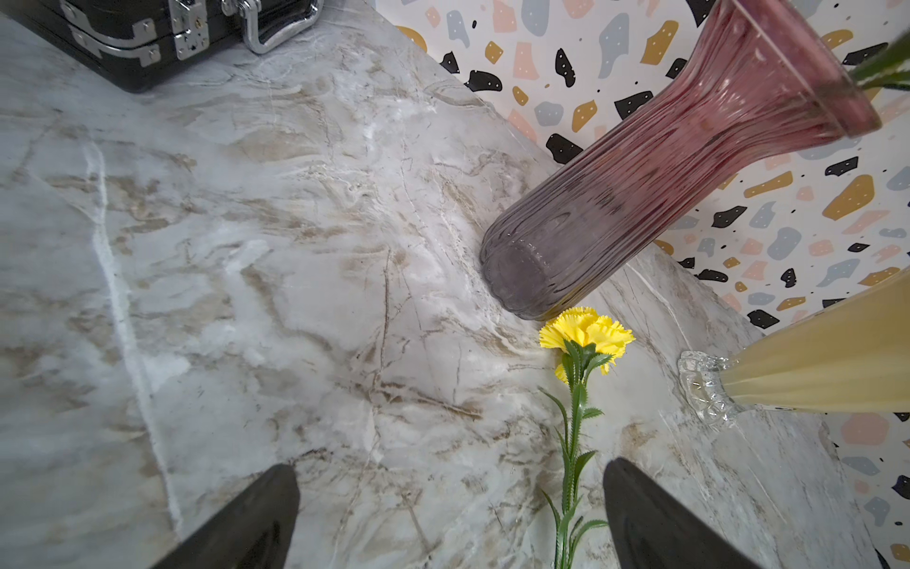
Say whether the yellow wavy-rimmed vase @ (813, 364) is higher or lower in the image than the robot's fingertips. higher
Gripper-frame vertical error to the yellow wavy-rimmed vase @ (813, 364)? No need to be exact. 9 centimetres down
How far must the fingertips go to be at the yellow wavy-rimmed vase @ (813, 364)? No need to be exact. 37 centimetres
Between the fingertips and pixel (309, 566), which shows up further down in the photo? pixel (309, 566)
